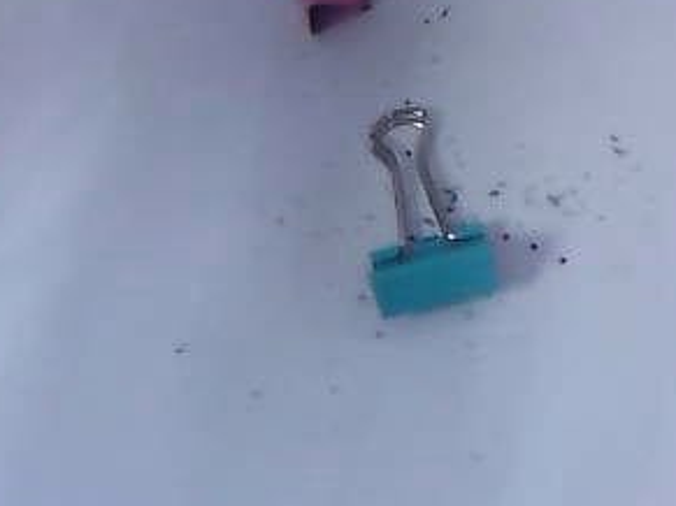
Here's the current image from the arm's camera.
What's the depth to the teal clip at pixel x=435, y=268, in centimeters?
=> 22.2
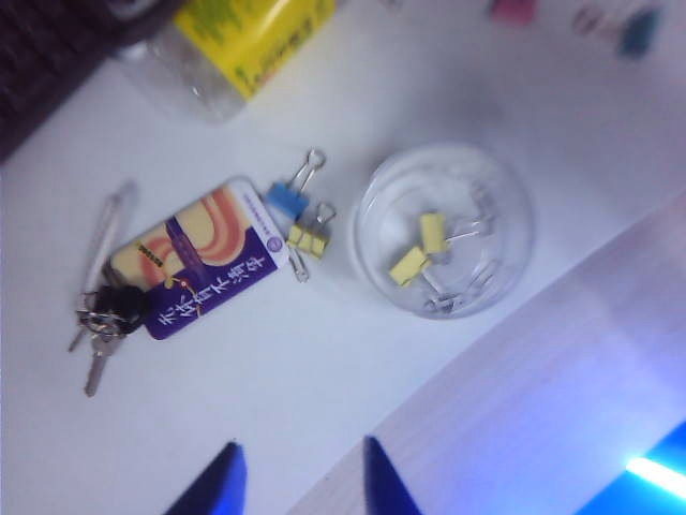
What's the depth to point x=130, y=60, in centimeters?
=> 34.6
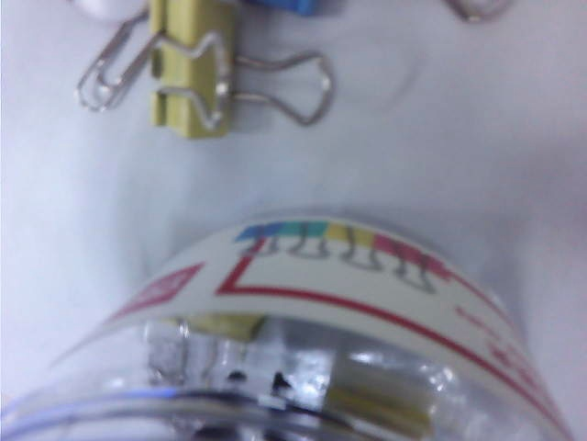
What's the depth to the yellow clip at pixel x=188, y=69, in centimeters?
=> 7.2
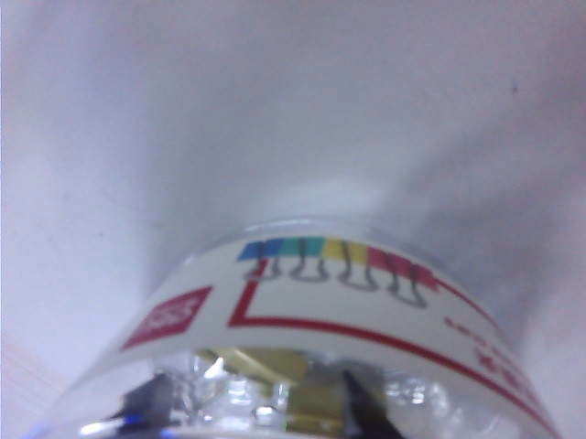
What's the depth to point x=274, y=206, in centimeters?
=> 9.1
